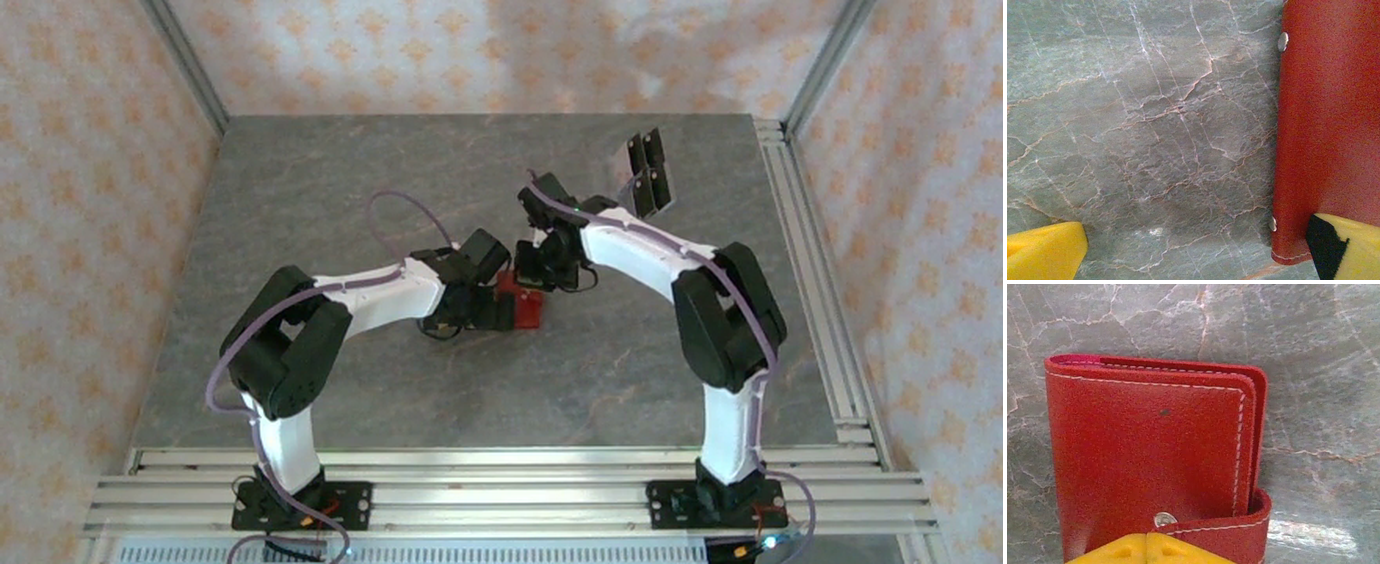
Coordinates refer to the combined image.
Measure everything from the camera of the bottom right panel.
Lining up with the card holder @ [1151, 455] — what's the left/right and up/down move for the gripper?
right by 1 millimeter, up by 13 millimeters
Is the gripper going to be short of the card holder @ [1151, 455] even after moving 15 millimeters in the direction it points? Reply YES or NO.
YES
